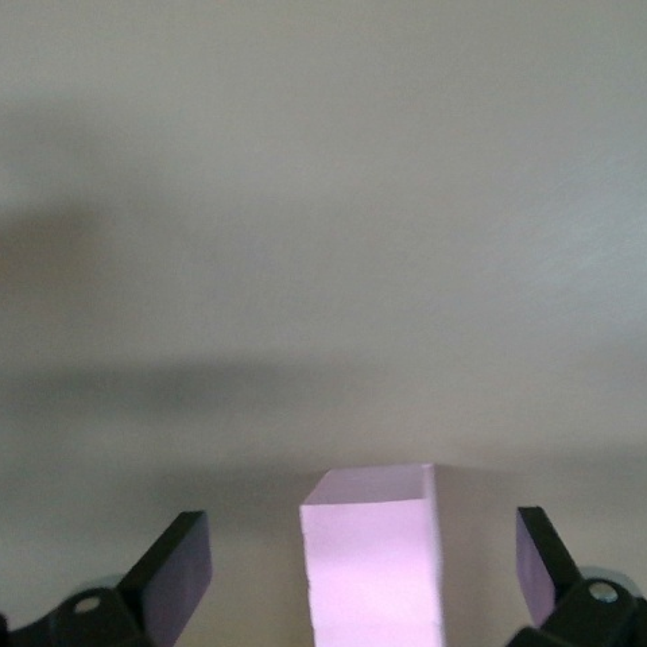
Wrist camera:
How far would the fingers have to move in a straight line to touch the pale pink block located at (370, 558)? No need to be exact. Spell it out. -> Four inches
